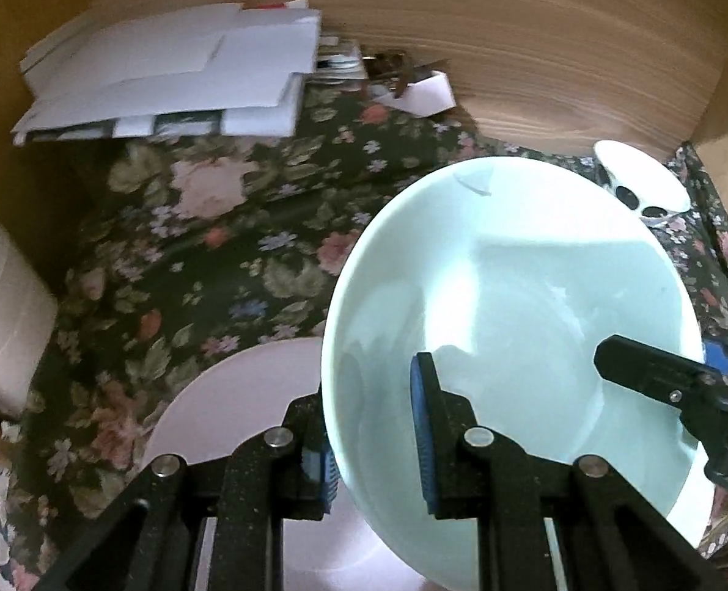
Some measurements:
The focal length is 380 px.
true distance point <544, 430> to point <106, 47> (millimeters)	376
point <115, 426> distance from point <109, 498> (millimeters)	51
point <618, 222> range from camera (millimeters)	121
